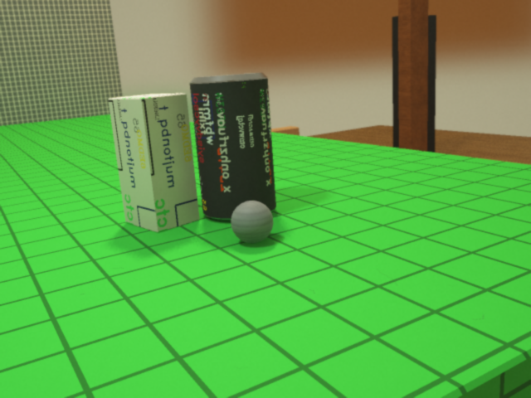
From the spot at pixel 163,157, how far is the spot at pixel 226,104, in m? 0.07
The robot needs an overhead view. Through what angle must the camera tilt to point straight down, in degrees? 76
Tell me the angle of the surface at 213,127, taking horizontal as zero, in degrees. 90
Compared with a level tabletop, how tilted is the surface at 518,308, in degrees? 0
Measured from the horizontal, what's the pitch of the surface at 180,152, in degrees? 90
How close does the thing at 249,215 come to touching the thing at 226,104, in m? 0.03
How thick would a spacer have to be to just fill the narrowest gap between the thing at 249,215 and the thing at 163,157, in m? 0.07
